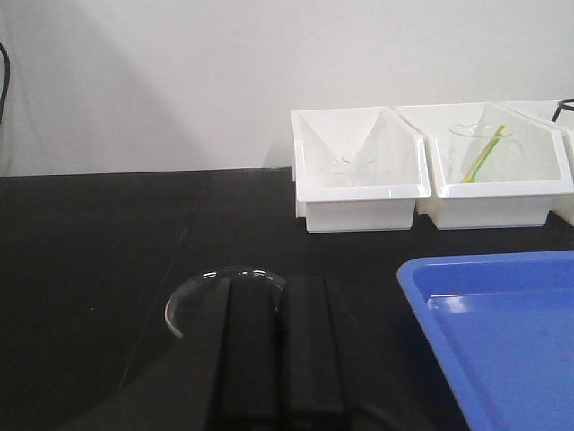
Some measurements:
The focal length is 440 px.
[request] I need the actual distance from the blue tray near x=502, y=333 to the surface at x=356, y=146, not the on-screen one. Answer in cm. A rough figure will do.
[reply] 39 cm
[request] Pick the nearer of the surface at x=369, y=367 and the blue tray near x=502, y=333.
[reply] The surface at x=369, y=367
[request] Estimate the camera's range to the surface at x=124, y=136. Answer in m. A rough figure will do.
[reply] 0.78 m
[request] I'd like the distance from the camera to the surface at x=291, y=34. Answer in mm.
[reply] 708 mm
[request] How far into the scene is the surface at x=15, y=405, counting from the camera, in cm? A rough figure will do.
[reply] 33 cm
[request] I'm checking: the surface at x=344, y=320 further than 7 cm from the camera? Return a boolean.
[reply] True
